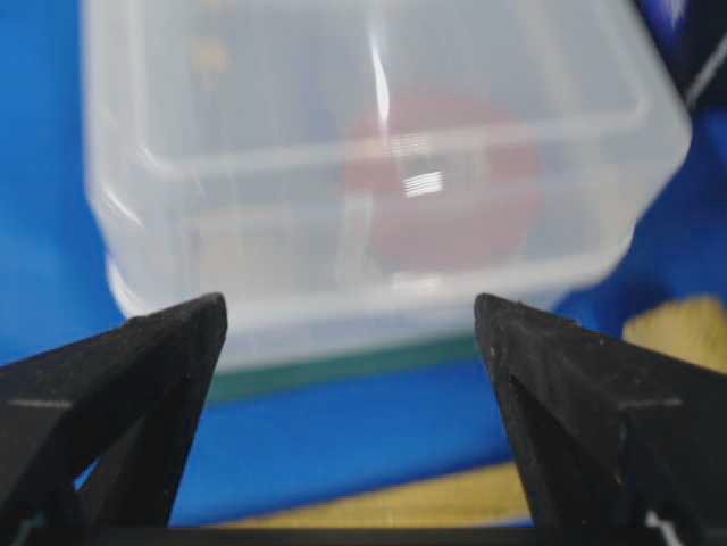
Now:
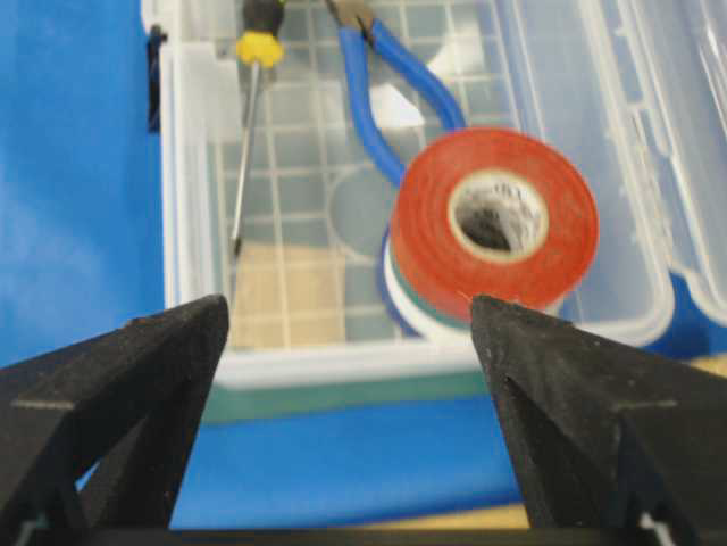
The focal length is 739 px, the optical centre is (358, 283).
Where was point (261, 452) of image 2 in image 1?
[229, 435]
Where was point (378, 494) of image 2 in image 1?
[352, 468]
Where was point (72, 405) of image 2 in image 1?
on the gripper
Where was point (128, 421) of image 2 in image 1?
on the gripper
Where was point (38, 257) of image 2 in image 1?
out of view
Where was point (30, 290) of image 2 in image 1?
out of view
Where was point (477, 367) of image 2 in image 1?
[443, 335]
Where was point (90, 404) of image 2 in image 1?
on the gripper
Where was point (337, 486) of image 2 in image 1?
[309, 463]
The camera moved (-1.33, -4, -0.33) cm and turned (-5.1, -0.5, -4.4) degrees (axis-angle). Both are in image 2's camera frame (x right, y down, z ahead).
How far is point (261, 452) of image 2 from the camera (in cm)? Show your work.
Same point in image 1: (229, 435)
Lens distortion: small
Corrected for the turn = (229, 435) rotated by (5.1, 0.5, 4.4) degrees = (229, 357)
Disparity in y = 357 - 452 = -95 px
Pixels from centre = 357 - 283 = 74 px
Depth = (focal length * move down - pixels from centre * move ahead) / disparity = (739 * (-4) - 74 * (-0.33)) / (-95) = (-2956 - (-24.42)) / (-95) = -2931.58 / (-95) = 30.9 cm
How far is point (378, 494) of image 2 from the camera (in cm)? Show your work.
Same point in image 1: (352, 468)
Lens distortion: small
Corrected for the turn = (352, 468) rotated by (5.1, 0.5, 4.4) degrees = (347, 399)
Disparity in y = 399 - 494 = -95 px
Pixels from centre = 399 - 283 = 116 px
Depth = (focal length * move down - pixels from centre * move ahead) / disparity = (739 * (-4) - 116 * (-0.33)) / (-95) = (-2956 - (-38.28)) / (-95) = -2917.72 / (-95) = 30.7 cm
